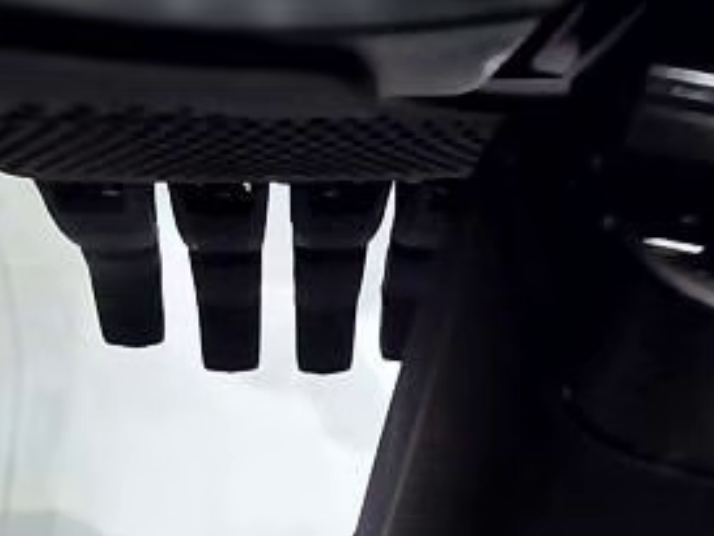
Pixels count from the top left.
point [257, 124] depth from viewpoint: 7.3 cm.
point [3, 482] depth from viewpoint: 29.4 cm.
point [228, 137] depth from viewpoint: 7.7 cm.
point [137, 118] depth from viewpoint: 7.1 cm.
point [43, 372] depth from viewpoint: 34.4 cm.
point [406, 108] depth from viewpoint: 6.7 cm.
